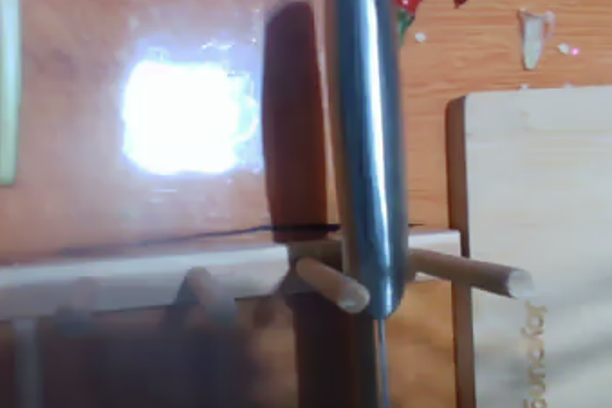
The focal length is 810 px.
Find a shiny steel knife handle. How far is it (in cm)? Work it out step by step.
Pixel: (361, 49)
Opposite edges: (333, 125), (401, 122)
Size in pixels = sqrt((401 - 333)**2 + (125 - 122)**2) = 68 px
Actual size ~ 1.8 cm
Depth = focal length * actual size / size in pixels = 810 * 1.8 / 68 = 21.4 cm
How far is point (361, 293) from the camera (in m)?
0.215
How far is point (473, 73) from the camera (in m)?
0.313
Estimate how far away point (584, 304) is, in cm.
30.7
